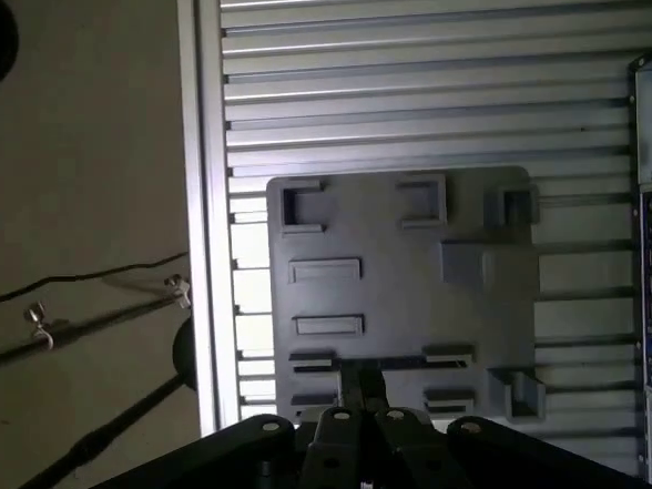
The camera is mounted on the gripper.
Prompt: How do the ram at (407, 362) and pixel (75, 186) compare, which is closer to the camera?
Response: ram at (407, 362)

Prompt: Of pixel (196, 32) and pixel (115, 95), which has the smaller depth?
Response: pixel (196, 32)

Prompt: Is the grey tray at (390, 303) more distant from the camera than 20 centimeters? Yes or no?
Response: yes

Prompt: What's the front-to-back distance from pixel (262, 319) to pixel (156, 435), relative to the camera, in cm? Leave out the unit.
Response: 81.2

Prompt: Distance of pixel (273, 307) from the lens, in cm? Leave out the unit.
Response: 36.7

